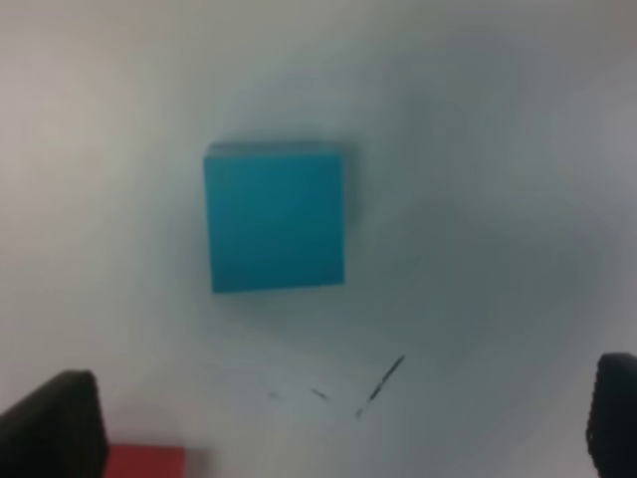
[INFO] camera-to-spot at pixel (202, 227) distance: 21.1 centimetres.
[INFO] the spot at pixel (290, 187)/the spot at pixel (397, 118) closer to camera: The spot at pixel (290, 187).
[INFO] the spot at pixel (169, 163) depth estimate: 20.4 centimetres.
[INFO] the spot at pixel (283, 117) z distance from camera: 20.7 centimetres.
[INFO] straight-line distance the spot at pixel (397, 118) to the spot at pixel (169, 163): 8.0 centimetres.
